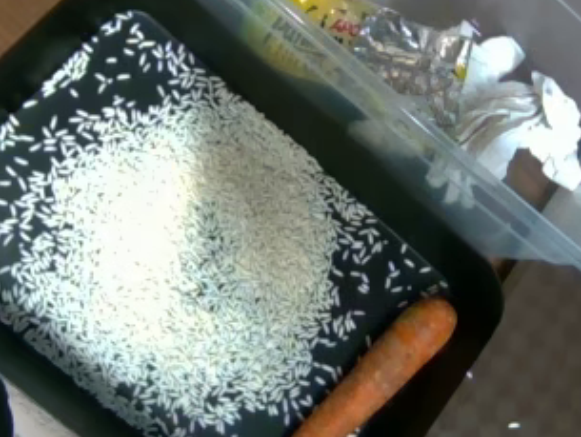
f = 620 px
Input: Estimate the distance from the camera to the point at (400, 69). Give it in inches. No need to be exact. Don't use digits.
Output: thirteen inches
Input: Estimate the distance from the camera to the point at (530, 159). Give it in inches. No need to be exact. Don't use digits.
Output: fifteen inches
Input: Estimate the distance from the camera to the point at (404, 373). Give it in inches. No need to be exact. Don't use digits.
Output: thirteen inches
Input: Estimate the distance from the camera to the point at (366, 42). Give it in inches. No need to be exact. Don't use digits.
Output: thirteen inches
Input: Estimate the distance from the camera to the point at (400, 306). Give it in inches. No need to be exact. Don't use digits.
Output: fourteen inches
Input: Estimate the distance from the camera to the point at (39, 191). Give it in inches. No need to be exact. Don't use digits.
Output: twelve inches
